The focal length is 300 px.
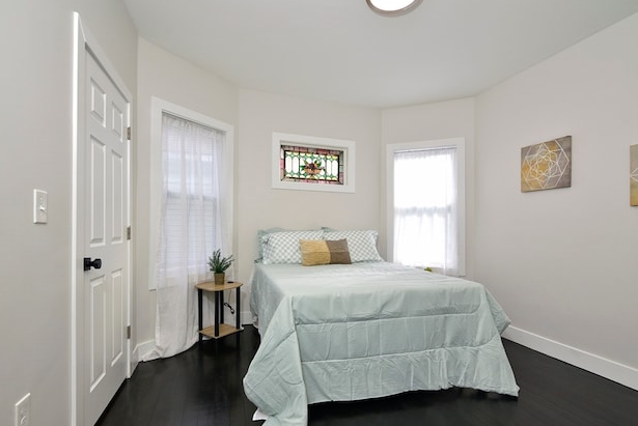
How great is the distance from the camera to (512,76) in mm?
3058

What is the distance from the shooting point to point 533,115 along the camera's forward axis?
2855mm

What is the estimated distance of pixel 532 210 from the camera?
2.85 meters

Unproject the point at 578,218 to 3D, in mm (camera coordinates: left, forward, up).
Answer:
(-2144, 2473, -43)

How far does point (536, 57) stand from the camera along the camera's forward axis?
8.92 feet

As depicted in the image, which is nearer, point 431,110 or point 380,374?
point 380,374

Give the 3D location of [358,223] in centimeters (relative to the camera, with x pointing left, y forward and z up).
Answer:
(-51, 391, -13)

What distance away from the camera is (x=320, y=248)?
3.03 metres

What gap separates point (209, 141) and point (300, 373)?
2373mm

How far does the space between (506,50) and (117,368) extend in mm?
3876

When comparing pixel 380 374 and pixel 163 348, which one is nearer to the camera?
pixel 380 374

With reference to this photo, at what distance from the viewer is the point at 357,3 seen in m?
2.08

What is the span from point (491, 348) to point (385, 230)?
2113mm

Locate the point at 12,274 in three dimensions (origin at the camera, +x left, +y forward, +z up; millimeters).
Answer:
(1039, 1039, -208)

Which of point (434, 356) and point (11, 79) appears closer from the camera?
point (11, 79)

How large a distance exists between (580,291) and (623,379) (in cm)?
64

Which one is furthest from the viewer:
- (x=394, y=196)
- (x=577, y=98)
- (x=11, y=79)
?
(x=394, y=196)

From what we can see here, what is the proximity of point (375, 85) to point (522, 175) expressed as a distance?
1765mm

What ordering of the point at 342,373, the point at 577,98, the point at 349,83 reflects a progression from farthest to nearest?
the point at 349,83
the point at 577,98
the point at 342,373

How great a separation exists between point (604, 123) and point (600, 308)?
1425 mm

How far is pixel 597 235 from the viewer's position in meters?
2.34

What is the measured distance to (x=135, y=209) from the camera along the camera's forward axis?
7.97 feet

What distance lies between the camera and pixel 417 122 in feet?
12.6
